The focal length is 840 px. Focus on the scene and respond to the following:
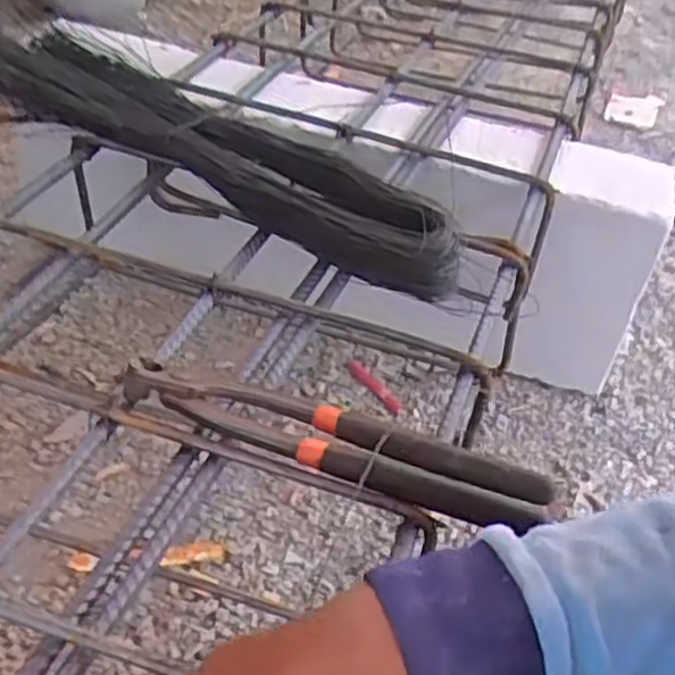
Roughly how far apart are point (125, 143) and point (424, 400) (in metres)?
0.34

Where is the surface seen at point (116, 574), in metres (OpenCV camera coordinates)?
(-0.098, 0.105, 0.374)

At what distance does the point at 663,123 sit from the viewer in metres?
1.25

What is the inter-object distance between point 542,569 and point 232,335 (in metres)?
0.57

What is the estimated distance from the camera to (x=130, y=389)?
43.3 cm

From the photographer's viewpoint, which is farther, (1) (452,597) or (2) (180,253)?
(2) (180,253)

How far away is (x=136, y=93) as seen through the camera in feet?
2.12

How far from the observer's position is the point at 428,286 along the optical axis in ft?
1.73

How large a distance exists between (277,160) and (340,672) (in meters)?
0.41

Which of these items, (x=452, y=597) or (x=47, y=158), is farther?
(x=47, y=158)

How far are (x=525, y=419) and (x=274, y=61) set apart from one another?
0.42 metres

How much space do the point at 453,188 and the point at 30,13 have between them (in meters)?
0.98

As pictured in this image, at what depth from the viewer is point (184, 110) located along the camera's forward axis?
2.062ft

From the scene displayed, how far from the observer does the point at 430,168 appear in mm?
672

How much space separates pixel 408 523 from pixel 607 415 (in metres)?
0.41

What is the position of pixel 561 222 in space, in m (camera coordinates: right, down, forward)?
(0.176, -0.090, 0.658)

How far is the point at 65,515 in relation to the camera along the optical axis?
2.064 ft

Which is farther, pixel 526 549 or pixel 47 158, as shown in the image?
pixel 47 158

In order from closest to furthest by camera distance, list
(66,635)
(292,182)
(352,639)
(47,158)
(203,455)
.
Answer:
(352,639)
(66,635)
(203,455)
(292,182)
(47,158)

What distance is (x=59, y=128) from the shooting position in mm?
639

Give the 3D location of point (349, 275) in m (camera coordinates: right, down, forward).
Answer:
(0.008, -0.040, 0.541)

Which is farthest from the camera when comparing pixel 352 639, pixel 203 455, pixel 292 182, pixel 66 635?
pixel 292 182

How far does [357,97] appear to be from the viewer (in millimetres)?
758
